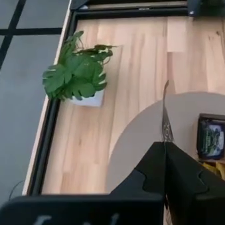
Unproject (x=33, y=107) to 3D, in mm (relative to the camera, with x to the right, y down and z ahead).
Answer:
(-546, -36, 1590)

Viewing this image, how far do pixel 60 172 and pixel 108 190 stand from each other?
0.355ft

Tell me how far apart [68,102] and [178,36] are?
0.32 m

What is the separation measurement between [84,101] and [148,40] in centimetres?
23.0

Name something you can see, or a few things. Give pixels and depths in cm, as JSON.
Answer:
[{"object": "small potted plant", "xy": [78, 74], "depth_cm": 39.0}]

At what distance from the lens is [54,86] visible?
39.0 centimetres

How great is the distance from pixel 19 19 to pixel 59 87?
74.92 inches

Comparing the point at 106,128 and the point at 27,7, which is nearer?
the point at 106,128

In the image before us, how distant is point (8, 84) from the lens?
1721 mm

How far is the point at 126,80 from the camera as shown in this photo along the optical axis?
0.51 m

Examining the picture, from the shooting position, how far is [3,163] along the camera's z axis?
57.69 inches

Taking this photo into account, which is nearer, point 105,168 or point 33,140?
point 105,168

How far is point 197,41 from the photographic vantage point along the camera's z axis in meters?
0.51

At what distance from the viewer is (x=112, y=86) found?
1.689ft

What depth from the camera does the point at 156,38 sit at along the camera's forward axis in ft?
1.78

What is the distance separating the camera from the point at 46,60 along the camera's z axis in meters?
1.74

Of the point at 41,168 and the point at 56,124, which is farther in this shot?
the point at 56,124

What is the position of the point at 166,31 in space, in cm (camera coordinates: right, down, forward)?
(13.9, -20.9, 54.2)
